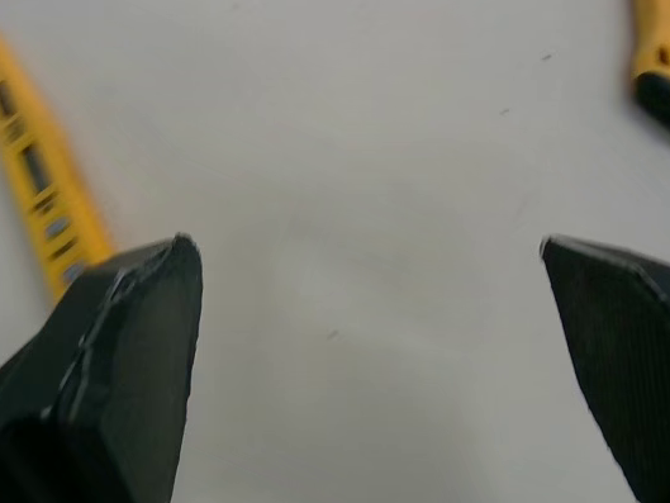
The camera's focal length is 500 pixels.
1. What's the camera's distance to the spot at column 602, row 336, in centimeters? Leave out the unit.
7.7
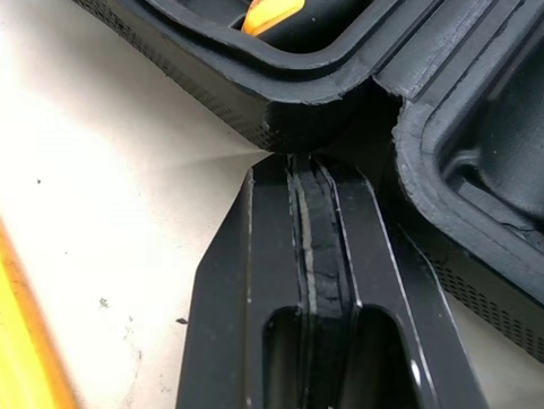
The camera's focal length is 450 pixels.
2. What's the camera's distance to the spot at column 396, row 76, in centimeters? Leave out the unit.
7.2
